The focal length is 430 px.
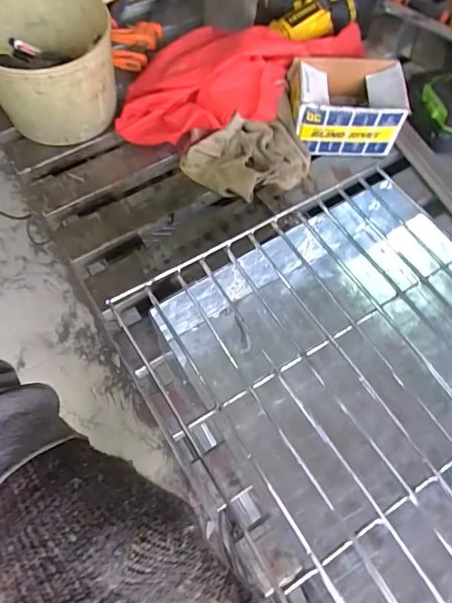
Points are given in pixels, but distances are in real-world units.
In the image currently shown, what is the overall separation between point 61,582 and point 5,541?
27mm

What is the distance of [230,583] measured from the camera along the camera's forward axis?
0.552 ft

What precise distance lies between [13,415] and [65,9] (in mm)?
541

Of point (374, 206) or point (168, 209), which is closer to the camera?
point (374, 206)

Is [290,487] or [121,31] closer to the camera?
[290,487]

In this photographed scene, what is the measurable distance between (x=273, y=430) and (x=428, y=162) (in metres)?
0.43

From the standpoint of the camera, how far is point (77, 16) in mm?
541

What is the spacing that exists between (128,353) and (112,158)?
266 mm

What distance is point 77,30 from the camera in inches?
22.06

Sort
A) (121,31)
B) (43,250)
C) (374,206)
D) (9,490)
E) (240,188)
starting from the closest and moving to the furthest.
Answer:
(9,490) < (374,206) < (240,188) < (121,31) < (43,250)

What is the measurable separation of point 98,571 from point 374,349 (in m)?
0.27

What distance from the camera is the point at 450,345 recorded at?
0.35 meters

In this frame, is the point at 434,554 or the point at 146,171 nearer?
the point at 434,554

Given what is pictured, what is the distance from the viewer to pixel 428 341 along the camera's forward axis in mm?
352

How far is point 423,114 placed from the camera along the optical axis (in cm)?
56.1

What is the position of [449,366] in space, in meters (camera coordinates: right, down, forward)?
(0.180, 0.052, 0.347)

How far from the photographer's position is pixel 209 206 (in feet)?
1.81

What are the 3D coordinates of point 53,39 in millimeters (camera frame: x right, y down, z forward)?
(-226, -345, 568)

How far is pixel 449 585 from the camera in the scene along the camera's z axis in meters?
0.28

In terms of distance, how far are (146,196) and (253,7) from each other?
1.024 ft

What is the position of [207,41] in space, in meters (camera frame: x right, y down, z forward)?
(-0.024, -0.337, 0.561)

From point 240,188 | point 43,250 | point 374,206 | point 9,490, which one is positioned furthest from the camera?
point 43,250

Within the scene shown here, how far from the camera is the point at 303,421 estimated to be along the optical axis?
0.32m
